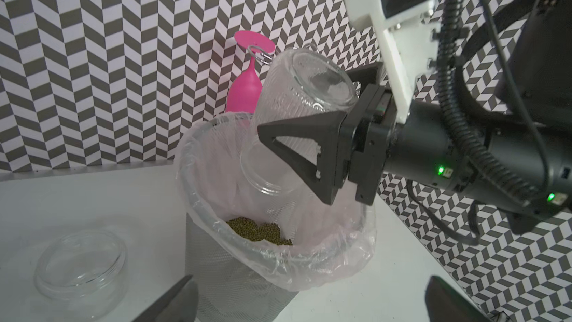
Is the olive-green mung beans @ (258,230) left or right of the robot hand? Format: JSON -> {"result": "left"}
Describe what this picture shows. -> A black robot gripper holds a clear container tilted over a bin lined with a clear plastic bag that has small green grains in it, with a round glass dish and a pink object nearby.
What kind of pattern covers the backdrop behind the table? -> It has a repeating geometric pattern of black, white and grey slanted shapes.
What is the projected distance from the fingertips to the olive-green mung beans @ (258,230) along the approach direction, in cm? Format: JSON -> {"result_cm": 26.3}
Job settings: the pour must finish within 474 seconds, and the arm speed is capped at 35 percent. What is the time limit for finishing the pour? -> The pour must finish within 474 seconds.
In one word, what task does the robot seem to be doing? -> Pouring
